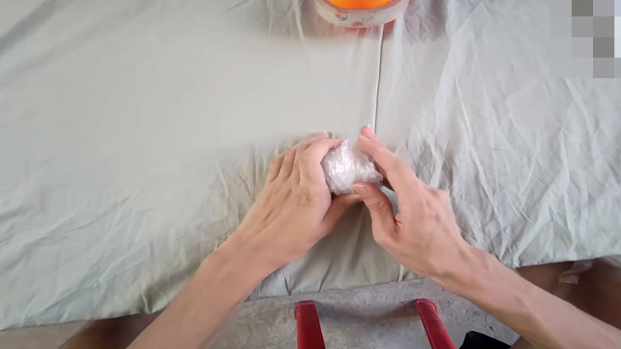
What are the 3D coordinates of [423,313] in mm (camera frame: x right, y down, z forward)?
(282, 456, 652)

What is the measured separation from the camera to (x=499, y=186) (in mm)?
258

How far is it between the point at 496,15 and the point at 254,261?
0.422 metres

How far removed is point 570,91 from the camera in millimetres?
260

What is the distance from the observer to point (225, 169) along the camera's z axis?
10.89 inches

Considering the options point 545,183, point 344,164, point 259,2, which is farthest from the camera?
point 259,2

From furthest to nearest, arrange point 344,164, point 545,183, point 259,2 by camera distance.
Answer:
point 259,2 > point 545,183 > point 344,164

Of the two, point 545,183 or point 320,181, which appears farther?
point 545,183

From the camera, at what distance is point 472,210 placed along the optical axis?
25.9 centimetres

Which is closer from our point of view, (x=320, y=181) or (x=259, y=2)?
(x=320, y=181)

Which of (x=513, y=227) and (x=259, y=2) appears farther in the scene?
(x=259, y=2)

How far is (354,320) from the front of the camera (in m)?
0.730

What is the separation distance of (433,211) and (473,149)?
0.138 metres

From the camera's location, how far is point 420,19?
0.275 metres

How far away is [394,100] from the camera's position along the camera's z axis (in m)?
0.268

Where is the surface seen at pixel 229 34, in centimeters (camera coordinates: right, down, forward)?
(-9.1, -20.9, 28.9)

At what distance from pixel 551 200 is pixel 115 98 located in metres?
0.482

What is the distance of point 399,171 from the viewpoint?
0.189 metres

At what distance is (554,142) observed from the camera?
0.257 metres

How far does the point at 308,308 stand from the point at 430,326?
0.302 m

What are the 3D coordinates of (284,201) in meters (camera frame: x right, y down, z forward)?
(-0.022, 0.031, 0.229)

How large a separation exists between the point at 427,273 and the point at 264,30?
0.358 meters

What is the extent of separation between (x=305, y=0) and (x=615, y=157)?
1.334 ft
